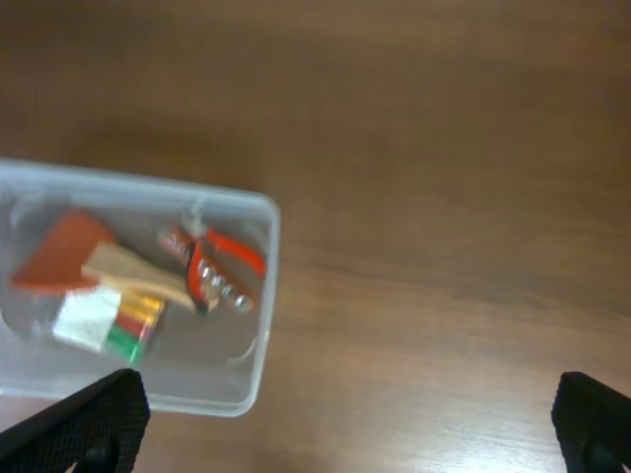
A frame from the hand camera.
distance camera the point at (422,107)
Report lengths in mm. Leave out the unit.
470
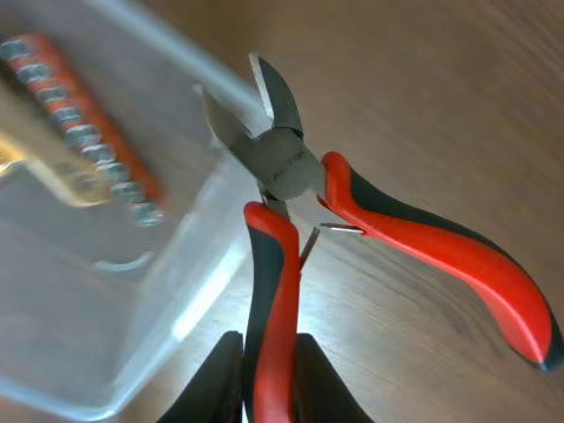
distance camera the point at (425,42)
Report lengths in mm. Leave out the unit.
234
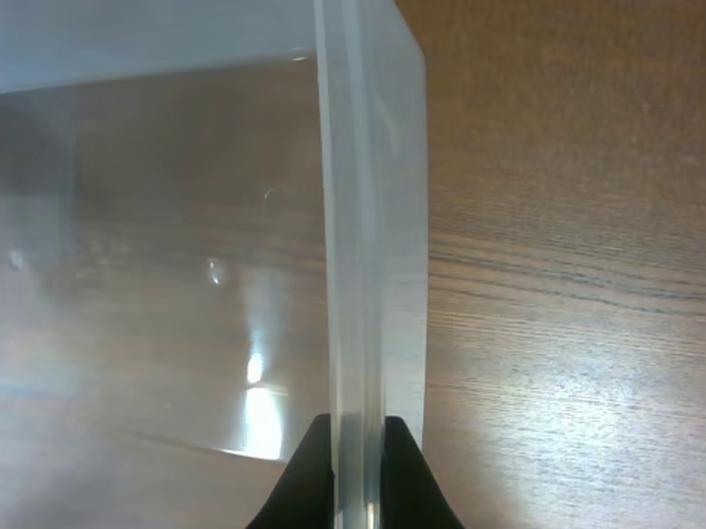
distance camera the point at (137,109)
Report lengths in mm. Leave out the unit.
279
